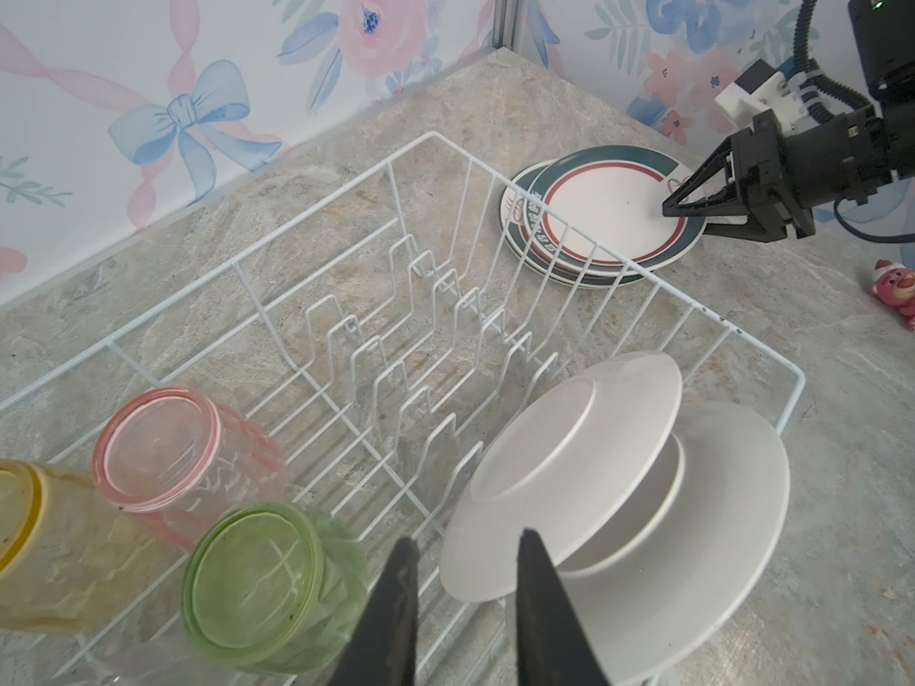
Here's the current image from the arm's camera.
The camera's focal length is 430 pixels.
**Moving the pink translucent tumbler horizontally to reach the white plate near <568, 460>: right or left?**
right

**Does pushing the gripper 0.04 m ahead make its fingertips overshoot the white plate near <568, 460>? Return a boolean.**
false

